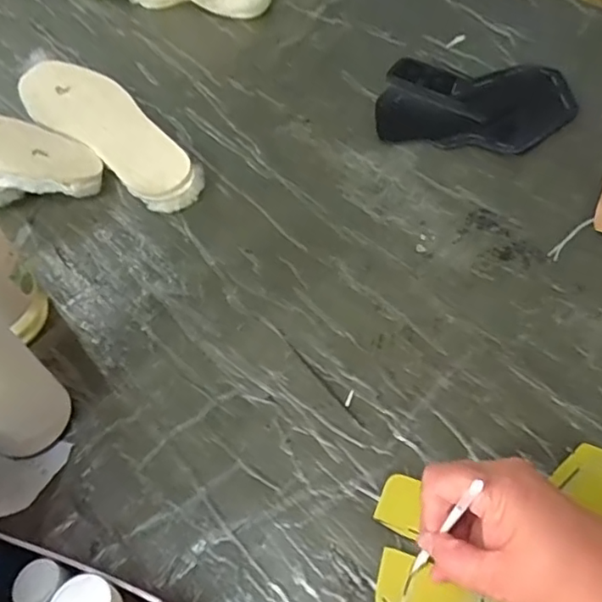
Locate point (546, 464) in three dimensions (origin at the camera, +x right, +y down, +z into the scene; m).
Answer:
(0.170, 0.113, 0.412)

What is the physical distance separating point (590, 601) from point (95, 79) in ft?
2.08

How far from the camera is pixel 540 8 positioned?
664 millimetres

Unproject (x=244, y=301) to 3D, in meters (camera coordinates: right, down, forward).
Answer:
(-0.048, 0.000, 0.506)

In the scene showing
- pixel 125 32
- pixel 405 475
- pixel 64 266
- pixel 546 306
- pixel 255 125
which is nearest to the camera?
pixel 405 475

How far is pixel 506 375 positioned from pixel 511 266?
10.3cm

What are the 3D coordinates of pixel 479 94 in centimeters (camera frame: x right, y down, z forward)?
(18.2, -21.1, 60.9)

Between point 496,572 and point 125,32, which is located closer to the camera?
point 496,572

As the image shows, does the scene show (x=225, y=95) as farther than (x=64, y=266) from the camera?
Yes

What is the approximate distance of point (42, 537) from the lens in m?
0.41

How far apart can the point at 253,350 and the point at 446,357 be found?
0.499 feet

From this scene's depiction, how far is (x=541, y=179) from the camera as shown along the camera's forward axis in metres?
0.55

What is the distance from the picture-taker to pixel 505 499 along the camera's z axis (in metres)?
0.31

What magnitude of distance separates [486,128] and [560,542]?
0.41 metres

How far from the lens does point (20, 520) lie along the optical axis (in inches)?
16.23

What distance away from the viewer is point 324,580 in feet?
1.26

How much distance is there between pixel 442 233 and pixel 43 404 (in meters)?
0.35

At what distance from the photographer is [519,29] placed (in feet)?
2.16

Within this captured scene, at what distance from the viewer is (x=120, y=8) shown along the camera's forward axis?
2.367 feet

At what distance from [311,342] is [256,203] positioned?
16.0 cm

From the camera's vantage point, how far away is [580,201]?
528 millimetres

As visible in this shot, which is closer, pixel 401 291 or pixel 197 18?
pixel 401 291

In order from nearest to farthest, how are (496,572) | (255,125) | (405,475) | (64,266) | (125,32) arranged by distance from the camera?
(496,572)
(405,475)
(64,266)
(255,125)
(125,32)
